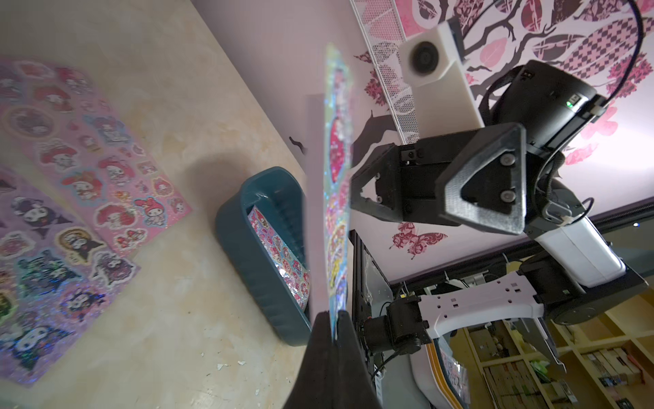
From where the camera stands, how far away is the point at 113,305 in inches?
7.25

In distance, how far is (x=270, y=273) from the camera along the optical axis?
10.67 inches

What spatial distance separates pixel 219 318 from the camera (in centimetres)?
25.7

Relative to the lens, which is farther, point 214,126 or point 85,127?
point 214,126

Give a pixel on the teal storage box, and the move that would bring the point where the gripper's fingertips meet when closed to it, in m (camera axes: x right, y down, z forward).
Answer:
(240, 247), offset (-0.108, 0.008, 0.182)

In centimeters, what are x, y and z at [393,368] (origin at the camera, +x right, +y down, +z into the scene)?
(16.9, 42.8, 60.4)

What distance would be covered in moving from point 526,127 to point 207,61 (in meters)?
0.499

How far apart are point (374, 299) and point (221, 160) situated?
0.552m

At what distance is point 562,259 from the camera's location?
0.950 feet

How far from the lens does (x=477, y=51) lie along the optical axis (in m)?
0.521

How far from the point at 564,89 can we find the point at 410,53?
0.130 metres

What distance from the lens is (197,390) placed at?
0.211m

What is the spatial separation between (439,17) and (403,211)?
1.647ft

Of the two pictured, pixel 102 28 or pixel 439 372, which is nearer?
pixel 102 28

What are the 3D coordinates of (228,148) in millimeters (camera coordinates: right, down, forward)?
(-169, -74, 382)

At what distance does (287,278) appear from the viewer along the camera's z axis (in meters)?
0.370

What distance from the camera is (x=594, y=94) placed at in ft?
0.628

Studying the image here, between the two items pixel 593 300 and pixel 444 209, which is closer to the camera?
pixel 444 209
